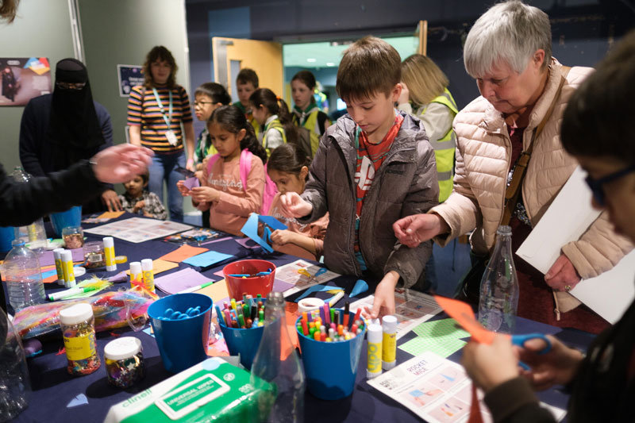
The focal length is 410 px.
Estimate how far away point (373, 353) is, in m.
1.030
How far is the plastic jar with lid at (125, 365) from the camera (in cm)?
102.5
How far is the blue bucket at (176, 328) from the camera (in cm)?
105.9
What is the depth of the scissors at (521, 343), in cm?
70.6
